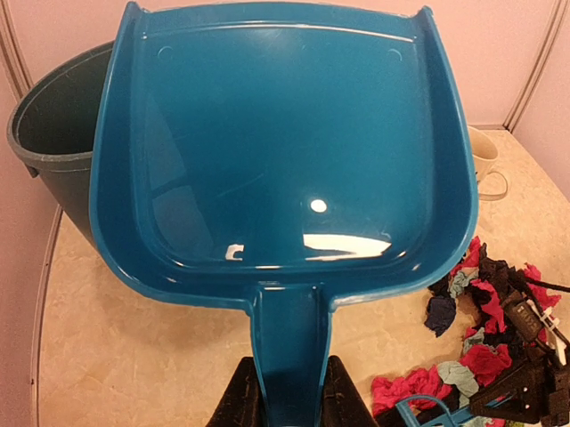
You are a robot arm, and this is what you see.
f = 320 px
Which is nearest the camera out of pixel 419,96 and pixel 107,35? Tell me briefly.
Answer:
Pixel 419,96 is nearer.
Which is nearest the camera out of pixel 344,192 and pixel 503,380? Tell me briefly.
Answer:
Pixel 344,192 is nearer.
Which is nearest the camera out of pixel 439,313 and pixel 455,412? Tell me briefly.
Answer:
Pixel 455,412 is nearer.
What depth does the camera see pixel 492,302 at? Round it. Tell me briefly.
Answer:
It's roughly 37 cm from the lens.
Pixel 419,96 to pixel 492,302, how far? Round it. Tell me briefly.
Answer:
39 cm or so.
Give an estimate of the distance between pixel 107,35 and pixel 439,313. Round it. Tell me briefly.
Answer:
approx 65 cm
